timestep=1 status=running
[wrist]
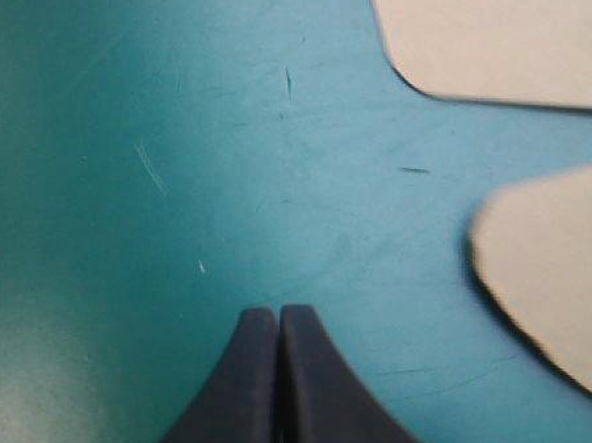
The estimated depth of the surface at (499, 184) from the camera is 8.0 inches.
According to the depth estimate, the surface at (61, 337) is 7.6 inches from the camera.
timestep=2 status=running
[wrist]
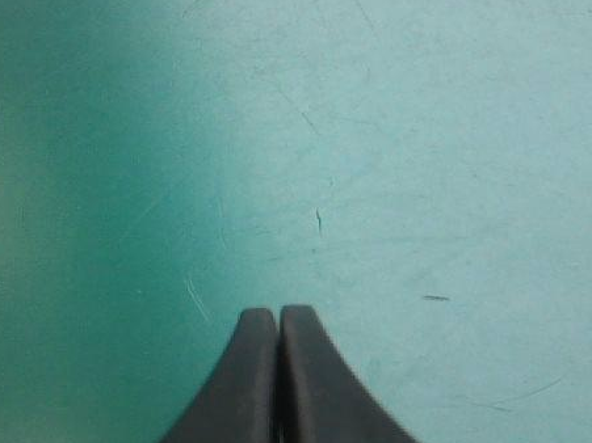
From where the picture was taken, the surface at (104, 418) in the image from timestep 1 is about 7.4 inches away.
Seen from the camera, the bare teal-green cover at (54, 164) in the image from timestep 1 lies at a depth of 7.9 inches.
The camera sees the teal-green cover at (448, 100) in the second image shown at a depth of 10.1 inches.
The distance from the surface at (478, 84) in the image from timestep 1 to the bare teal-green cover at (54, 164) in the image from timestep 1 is 5.4 inches.
